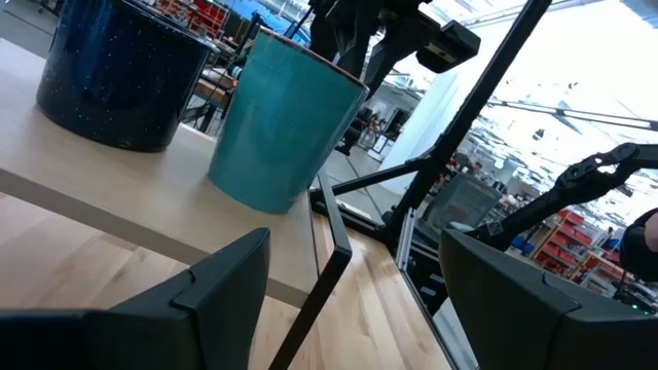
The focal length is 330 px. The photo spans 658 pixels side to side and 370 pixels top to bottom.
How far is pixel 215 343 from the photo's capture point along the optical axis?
67mm

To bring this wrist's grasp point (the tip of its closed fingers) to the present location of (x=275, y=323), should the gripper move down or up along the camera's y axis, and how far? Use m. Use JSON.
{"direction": "down", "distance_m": 0.137}

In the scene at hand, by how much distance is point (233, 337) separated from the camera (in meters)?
0.077

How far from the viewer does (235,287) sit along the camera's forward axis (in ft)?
0.251

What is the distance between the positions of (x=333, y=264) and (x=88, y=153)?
16.5 cm

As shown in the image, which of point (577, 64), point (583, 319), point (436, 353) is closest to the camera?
point (583, 319)

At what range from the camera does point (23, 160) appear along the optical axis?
0.166m

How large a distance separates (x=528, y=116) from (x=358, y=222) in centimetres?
422.7

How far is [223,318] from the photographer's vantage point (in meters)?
0.070

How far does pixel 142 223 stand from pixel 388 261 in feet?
2.102

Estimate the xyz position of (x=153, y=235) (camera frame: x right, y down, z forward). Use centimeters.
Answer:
(-9.3, 2.5, 17.3)

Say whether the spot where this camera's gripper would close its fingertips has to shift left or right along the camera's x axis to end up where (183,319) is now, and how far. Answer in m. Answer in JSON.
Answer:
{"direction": "left", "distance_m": 0.035}

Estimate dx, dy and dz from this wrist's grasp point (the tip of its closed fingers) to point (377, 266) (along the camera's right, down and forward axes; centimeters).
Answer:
(8.6, 14.4, 57.9)

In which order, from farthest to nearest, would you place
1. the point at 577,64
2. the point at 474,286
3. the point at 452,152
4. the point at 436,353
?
the point at 577,64 → the point at 452,152 → the point at 436,353 → the point at 474,286

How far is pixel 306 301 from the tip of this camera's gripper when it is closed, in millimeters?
97

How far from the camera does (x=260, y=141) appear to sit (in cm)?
23.6

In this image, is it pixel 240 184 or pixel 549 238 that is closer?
pixel 240 184

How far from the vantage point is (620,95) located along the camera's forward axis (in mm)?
3587

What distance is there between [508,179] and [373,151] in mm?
1771

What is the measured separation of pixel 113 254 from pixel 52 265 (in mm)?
54

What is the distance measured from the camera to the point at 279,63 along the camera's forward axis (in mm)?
217

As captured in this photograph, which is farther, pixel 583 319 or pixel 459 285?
pixel 459 285

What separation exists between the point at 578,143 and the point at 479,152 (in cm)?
109.7

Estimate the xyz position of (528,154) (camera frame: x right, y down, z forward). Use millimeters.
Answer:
(2493, -416, 4168)

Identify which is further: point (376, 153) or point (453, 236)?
point (376, 153)

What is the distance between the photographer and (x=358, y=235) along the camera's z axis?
2.611ft

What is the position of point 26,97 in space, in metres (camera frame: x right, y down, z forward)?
(-0.208, -0.062, 0.224)
